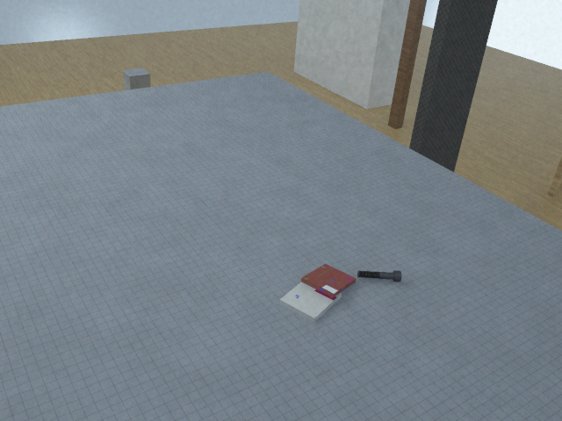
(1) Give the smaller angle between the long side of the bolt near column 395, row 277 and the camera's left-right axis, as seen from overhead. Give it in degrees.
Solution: 0 deg.
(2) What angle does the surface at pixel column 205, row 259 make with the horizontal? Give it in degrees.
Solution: 0 deg.
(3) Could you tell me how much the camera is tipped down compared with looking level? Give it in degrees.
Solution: 31 deg.
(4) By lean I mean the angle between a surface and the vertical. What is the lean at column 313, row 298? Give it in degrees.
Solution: 90 deg.
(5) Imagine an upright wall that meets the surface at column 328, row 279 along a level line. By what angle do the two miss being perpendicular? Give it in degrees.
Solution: 10 deg.
